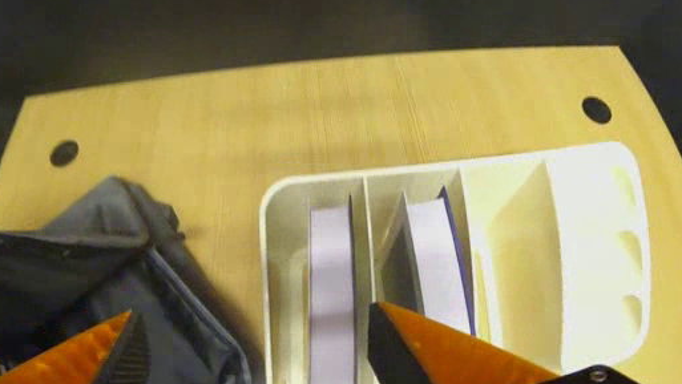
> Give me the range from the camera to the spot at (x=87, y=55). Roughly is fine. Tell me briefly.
The depth is 519 millimetres.
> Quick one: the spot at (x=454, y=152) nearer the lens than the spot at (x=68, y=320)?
No.
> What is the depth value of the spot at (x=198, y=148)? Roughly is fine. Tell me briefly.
I'd say 588 millimetres.
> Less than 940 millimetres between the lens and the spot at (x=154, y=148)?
Yes.
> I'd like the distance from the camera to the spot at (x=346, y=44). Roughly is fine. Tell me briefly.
About 585 millimetres.
